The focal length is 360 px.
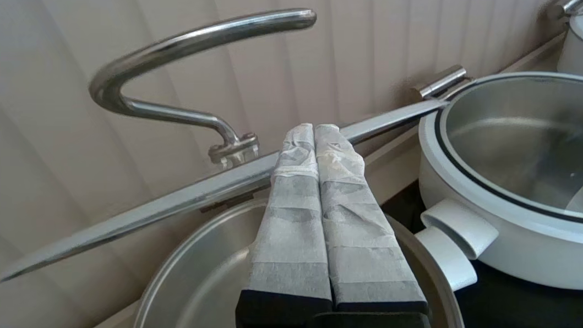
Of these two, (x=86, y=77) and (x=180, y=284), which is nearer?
(x=86, y=77)

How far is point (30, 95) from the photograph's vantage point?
0.330 meters

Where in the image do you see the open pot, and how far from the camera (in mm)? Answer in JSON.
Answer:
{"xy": [195, 285], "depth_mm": 445}

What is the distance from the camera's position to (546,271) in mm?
410

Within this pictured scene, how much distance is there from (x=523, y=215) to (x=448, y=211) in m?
0.076

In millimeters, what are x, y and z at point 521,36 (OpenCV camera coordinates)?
(478, -266, 743)

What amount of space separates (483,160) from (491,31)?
274mm

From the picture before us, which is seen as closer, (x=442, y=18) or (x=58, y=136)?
(x=58, y=136)

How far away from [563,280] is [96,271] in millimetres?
568

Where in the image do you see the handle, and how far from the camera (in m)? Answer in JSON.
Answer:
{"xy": [188, 44], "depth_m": 0.147}

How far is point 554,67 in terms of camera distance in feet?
2.488

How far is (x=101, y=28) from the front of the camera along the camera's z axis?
1.096 feet

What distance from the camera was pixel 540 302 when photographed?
16.85 inches

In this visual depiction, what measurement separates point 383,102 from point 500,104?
19.1 centimetres

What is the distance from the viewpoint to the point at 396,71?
0.588 meters

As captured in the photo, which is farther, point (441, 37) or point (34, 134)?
point (441, 37)

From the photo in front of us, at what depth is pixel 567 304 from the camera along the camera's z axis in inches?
16.61

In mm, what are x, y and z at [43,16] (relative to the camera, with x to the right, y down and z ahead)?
(-218, -130, 306)

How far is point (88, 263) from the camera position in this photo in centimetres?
45.5
